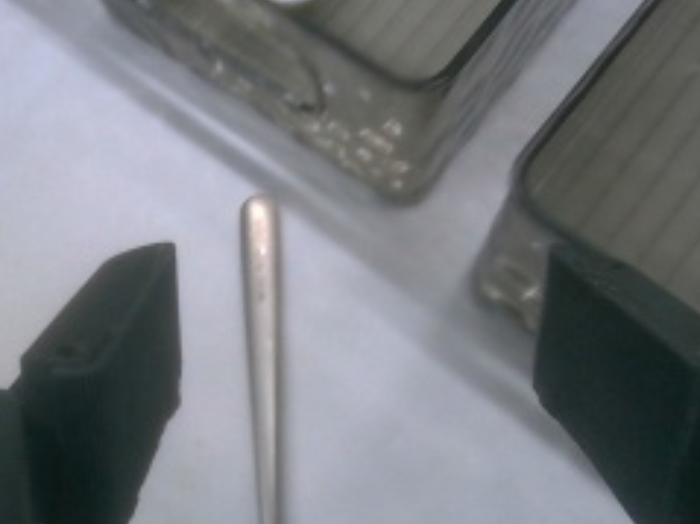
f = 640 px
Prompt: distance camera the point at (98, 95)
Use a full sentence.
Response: Relative to the camera, the point at (98, 95) sits at a depth of 0.24 m.

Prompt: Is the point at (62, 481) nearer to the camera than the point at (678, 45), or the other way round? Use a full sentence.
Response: Between the point at (678, 45) and the point at (62, 481), the one that comes first in depth is the point at (62, 481).

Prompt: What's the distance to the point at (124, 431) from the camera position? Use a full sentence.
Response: The camera sees the point at (124, 431) at a depth of 0.07 m.

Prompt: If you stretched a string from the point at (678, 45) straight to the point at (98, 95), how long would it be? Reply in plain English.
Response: Straight-line distance, the point at (678, 45) to the point at (98, 95): 0.21 m.

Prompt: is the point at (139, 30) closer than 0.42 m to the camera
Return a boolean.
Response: true

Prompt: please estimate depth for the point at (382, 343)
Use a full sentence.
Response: The estimated depth of the point at (382, 343) from the camera is 0.21 m.

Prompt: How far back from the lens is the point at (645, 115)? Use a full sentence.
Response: The camera is separated from the point at (645, 115) by 0.22 m.

